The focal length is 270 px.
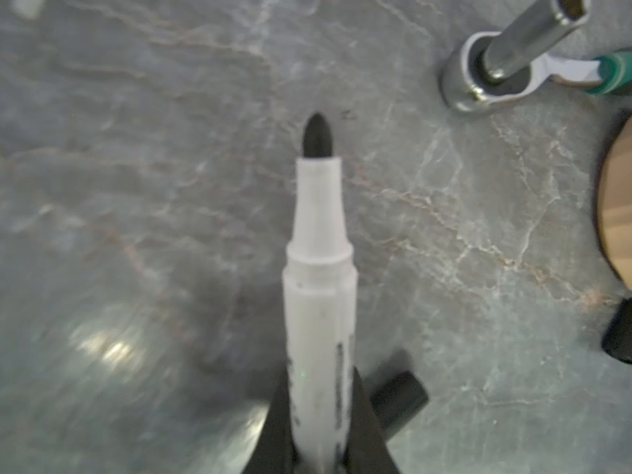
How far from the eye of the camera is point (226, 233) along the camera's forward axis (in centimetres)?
9.1

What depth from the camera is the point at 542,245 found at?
137 millimetres

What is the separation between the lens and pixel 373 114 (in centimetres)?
10.4

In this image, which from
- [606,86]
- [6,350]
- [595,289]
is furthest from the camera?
[595,289]

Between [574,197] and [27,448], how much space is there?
24.3cm

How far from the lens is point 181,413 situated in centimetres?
9.1

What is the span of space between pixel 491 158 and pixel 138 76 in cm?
14.2

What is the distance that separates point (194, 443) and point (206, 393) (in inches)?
0.67

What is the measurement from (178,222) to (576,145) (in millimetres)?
193

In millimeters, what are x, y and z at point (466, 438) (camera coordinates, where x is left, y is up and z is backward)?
(-73, -91, -131)

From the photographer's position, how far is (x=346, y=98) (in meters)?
0.100

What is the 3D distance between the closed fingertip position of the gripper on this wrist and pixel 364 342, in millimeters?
28

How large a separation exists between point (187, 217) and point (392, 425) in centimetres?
10.7

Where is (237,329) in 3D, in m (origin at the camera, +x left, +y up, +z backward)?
(0.028, -0.030, -0.095)

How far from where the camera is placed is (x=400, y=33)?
10.5cm

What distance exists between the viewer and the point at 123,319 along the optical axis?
0.275 ft

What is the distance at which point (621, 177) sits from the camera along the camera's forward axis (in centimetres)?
13.4

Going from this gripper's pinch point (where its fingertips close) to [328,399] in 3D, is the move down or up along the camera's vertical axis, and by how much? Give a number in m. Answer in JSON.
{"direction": "up", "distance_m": 0.019}

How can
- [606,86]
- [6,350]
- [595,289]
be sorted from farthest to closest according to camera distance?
1. [595,289]
2. [606,86]
3. [6,350]

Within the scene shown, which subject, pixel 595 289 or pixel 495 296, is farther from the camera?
pixel 595 289

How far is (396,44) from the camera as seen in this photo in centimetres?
10.4

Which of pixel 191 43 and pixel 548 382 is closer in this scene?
pixel 191 43

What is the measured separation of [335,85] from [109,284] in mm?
99

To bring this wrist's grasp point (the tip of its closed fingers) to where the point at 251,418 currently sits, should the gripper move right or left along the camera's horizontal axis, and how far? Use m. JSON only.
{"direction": "left", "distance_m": 0.022}

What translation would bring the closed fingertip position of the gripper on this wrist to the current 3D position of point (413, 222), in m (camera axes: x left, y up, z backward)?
(-0.043, 0.055, -0.018)

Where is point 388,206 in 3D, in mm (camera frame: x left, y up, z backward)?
(-30, 12, -109)

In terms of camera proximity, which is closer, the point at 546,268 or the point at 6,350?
the point at 6,350
